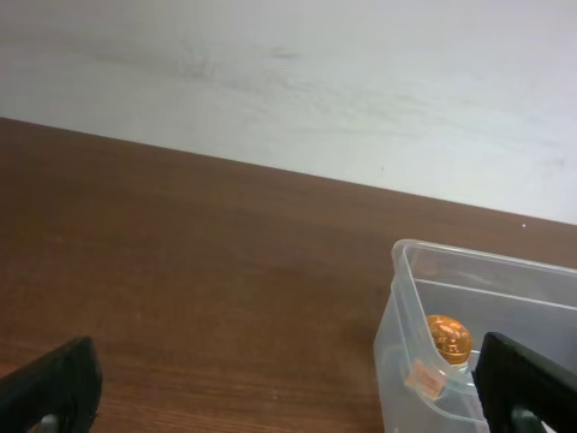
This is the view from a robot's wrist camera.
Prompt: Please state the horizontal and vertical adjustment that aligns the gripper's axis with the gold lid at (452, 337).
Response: Right 11.8 cm, down 13.4 cm.

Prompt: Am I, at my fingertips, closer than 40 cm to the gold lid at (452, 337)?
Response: Yes.

